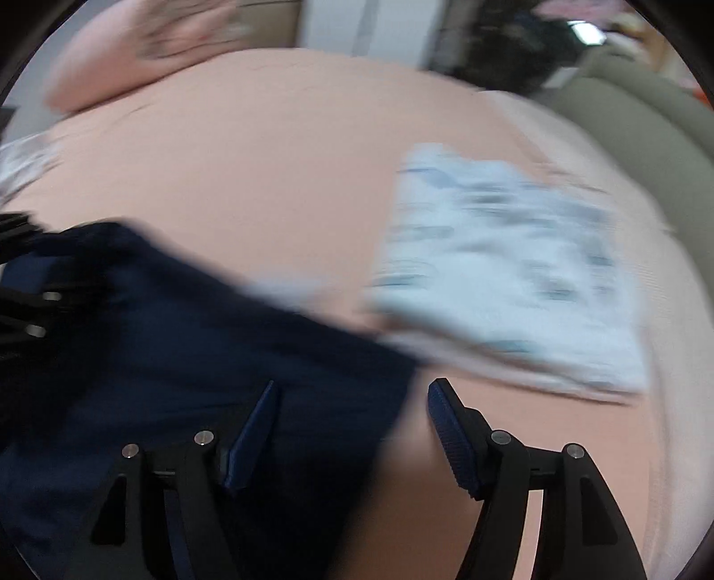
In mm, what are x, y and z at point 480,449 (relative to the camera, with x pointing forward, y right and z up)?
(68, 37, -41)

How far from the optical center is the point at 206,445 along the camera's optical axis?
6.5cm

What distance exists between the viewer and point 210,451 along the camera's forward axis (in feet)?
0.208

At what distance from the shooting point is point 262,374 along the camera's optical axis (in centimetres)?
11.5

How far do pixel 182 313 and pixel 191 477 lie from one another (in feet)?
0.309

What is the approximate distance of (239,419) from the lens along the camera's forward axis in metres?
0.080

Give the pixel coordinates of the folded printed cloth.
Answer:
(508, 268)

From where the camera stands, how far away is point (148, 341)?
0.364 ft

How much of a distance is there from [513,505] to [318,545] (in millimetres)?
88

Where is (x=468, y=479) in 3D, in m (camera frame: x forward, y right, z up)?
(0.065, 0.033, -0.049)

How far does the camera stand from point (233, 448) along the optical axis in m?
0.065

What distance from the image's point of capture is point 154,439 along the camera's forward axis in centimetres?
9.2

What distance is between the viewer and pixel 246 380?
0.113 metres
